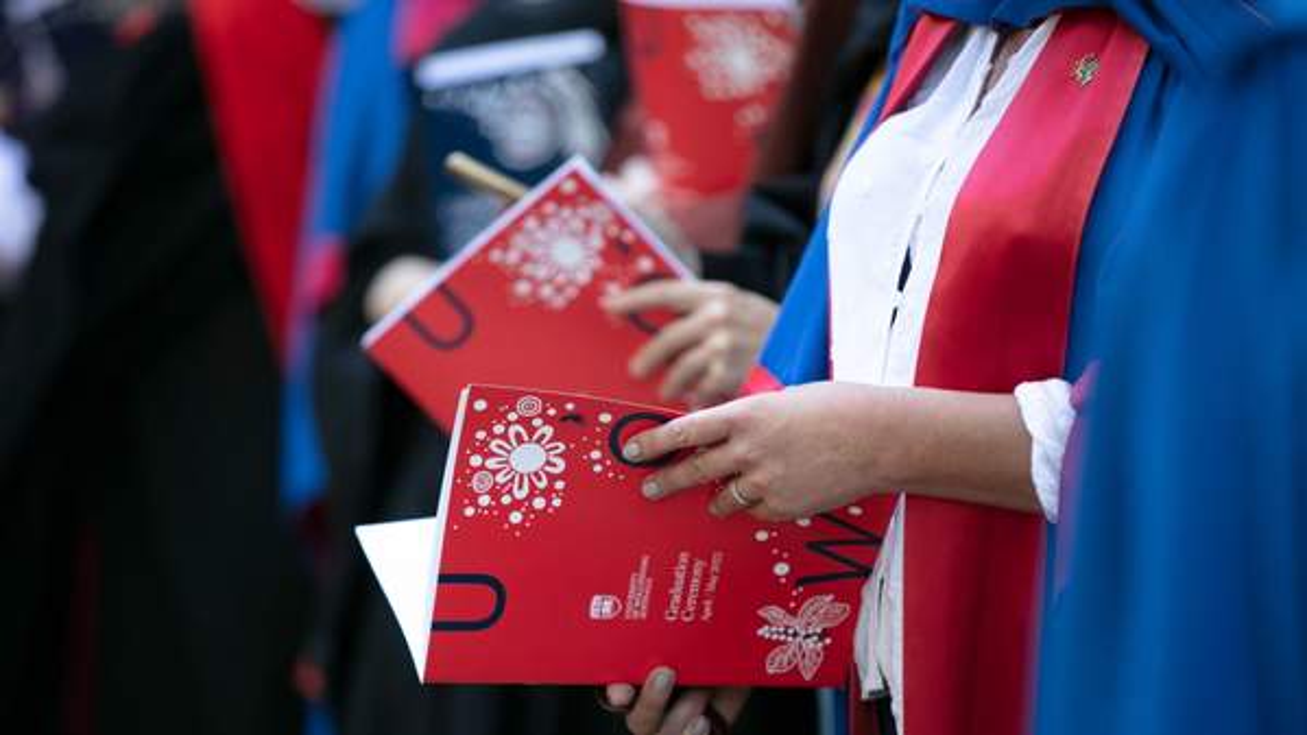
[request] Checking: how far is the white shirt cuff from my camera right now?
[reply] 1.80 metres.
